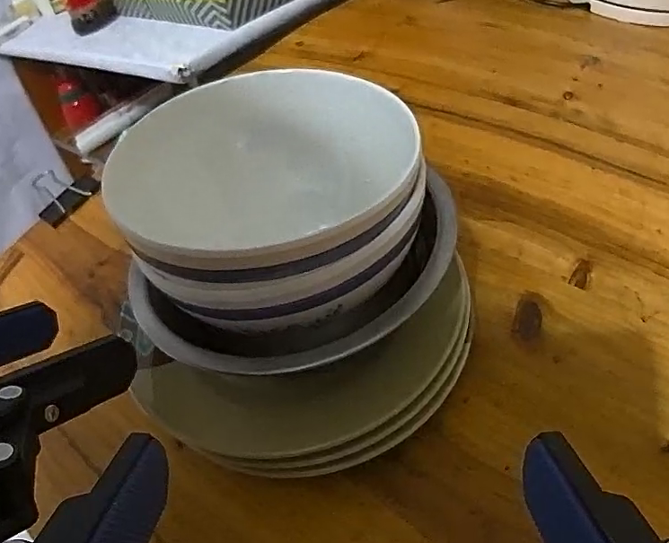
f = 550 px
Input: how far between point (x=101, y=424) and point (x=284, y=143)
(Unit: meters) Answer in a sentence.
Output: A string stretched from point (x=101, y=424) to point (x=284, y=143) would measure 0.155 meters.
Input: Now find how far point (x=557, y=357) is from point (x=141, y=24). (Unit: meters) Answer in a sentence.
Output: The actual distance between point (x=141, y=24) and point (x=557, y=357) is close to 0.654 meters.
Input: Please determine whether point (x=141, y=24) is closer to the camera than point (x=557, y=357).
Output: Nope.
